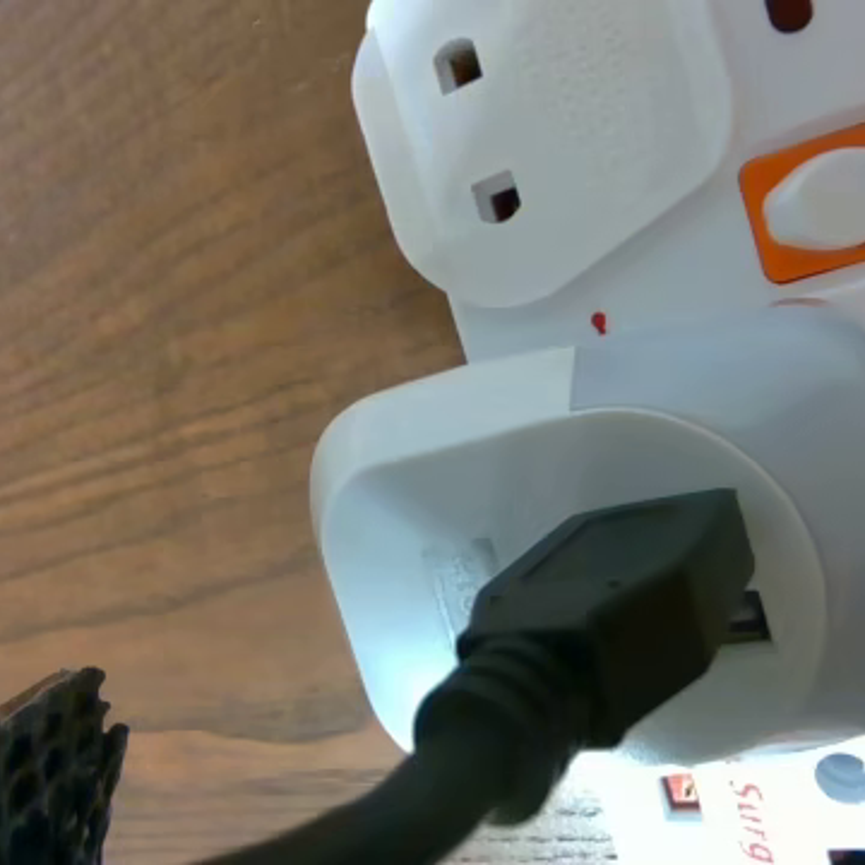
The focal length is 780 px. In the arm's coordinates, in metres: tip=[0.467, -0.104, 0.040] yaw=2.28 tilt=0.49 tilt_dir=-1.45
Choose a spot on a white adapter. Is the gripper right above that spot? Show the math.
White adapter: pixel (537, 436)
Where the gripper would land: (461, 714)
Error right in the image: about 0.012 m
Error up in the image: about 0.037 m
Image right, in the arm's axes = (cos(yaw), sin(yaw)) = (cos(2.28), sin(2.28)) = (-0.651, 0.759)
Image up, in the arm's axes = (-sin(yaw), cos(yaw)) = (-0.759, -0.651)
Move = error right * image right + error up * image up = 0.012 * (-0.651, 0.759) + 0.037 * (-0.759, -0.651) = (-0.036, -0.015) m
Target = tip + move = (0.467, -0.104) + (-0.036, -0.015) = (0.431, -0.119) m
Length of the move = sqrt((-0.036)^2 + (-0.015)^2) = 0.039 m
Lined up (within 0.02 m)? 0.039 >= 0.02, so no
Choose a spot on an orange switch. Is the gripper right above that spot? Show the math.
Orange switch: pixel (832, 169)
Where the gripper would land: (461, 714)
Error right in the image: about 0.036 m
Error up in the image: about 0.065 m
Image right, in the arm's axes = (cos(yaw), sin(yaw)) = (cos(2.28), sin(2.28)) = (-0.651, 0.759)
Image up, in the arm's axes = (-sin(yaw), cos(yaw)) = (-0.759, -0.651)
Move = error right * image right + error up * image up = 0.036 * (-0.651, 0.759) + 0.065 * (-0.759, -0.651) = (-0.073, -0.015) m
Target = tip + move = (0.467, -0.104) + (-0.073, -0.015) = (0.394, -0.119) m
Length of the move = sqrt((-0.073)^2 + (-0.015)^2) = 0.075 m
Lined up (within 0.02 m)? 0.075 >= 0.02, so no
